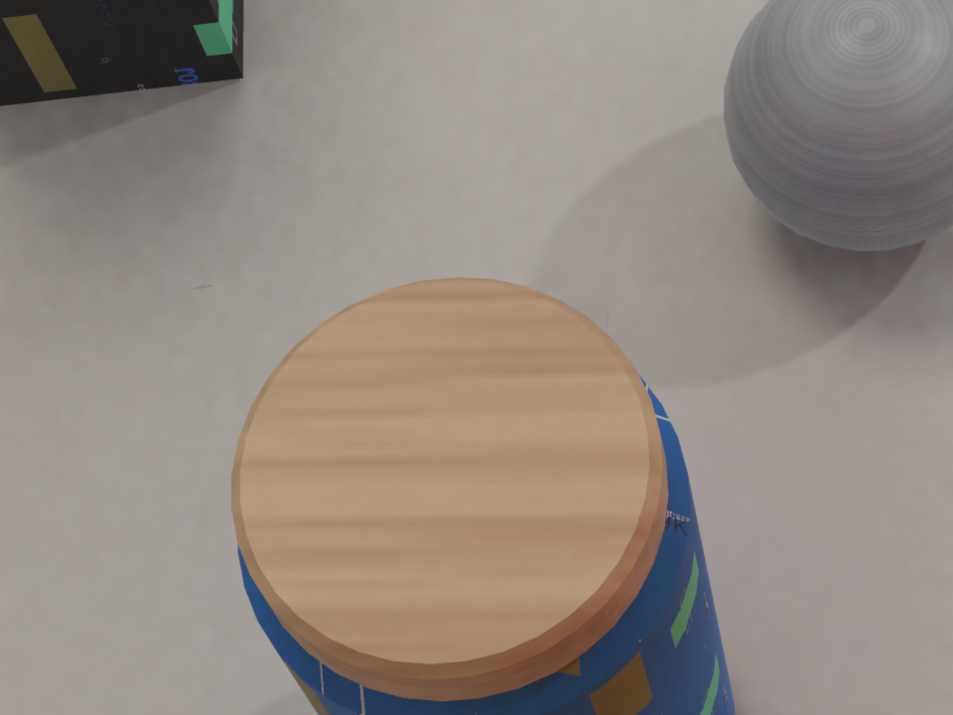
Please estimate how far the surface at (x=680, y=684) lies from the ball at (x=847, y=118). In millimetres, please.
148 millimetres
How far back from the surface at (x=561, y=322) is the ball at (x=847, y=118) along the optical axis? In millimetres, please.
117 millimetres
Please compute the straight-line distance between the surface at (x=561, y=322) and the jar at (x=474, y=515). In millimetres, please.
38 millimetres
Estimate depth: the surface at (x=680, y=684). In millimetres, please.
475 millimetres
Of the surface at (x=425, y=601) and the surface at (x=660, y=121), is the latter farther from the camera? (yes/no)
Yes
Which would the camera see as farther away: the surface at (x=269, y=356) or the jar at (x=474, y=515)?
The surface at (x=269, y=356)
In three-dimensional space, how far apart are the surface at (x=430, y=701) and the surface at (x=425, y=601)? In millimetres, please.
20 millimetres
